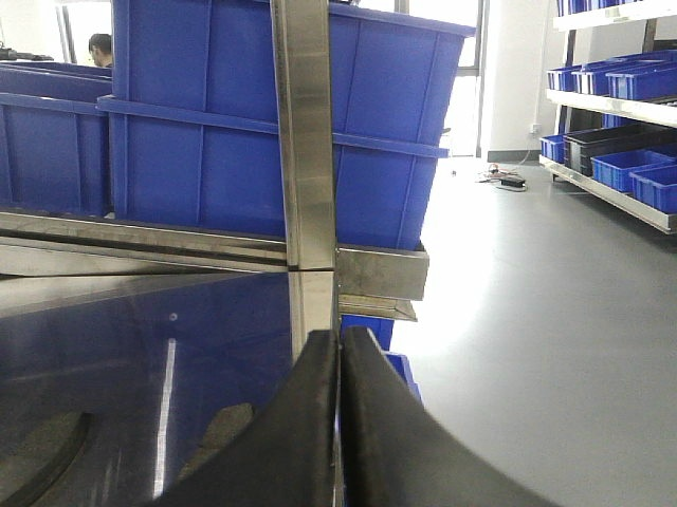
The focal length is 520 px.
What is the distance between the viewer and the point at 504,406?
188.2cm

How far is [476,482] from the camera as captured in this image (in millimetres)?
62

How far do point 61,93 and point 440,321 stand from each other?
193.2cm

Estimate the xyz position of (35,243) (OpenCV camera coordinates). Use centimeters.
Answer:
(-38.9, 0.9, 67.8)

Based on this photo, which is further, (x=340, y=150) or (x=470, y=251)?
(x=470, y=251)

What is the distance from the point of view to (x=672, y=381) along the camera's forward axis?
6.460ft

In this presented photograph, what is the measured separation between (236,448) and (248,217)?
2.249ft

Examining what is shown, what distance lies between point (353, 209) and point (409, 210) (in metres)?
0.08

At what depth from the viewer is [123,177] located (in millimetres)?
731

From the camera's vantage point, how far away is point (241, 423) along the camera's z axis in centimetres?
36.6

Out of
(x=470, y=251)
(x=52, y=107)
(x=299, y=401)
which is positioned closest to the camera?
(x=299, y=401)

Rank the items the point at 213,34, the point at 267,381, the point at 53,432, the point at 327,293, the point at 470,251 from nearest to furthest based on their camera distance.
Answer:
the point at 53,432, the point at 267,381, the point at 327,293, the point at 213,34, the point at 470,251

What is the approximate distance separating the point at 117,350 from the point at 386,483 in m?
0.48

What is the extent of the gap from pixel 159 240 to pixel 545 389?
5.610 ft

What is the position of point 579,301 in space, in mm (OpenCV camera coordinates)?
(1198, 323, 2606)

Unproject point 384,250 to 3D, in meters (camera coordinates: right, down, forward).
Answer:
(0.066, 0.020, 0.730)

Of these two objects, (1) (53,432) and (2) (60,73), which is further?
(2) (60,73)

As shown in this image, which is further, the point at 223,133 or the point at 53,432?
the point at 223,133

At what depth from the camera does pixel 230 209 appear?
0.74 meters

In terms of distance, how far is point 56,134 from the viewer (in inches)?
29.42

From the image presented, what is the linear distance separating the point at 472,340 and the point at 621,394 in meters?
0.60

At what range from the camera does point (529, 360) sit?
214.3 cm

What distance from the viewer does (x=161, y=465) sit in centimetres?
34.5
